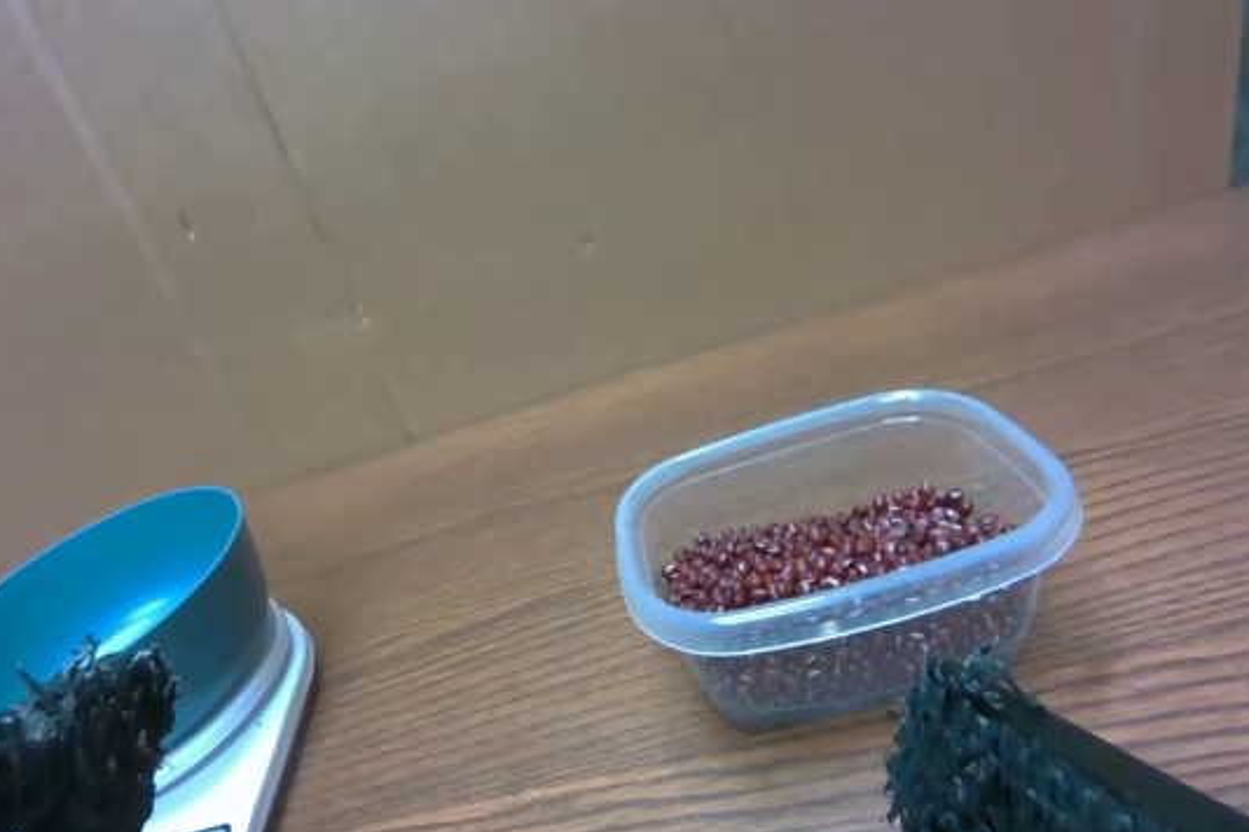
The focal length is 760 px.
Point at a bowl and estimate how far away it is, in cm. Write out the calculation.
Pixel: (808, 657)
Edge pixels: (637, 623), (1072, 486)
Size in the image = sqrt((1072 - 637)^2 + (623 - 486)^2) = 456 px
Physical size ≈ 15.1 cm
Distance from the camera = focal length * physical size / size in the image = 760 * 15.1 / 456 = 25.2 cm
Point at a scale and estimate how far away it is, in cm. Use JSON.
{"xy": [218, 774], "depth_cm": 34.1}
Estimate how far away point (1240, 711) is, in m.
0.243
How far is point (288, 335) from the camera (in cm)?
62.1
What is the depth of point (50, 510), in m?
0.691
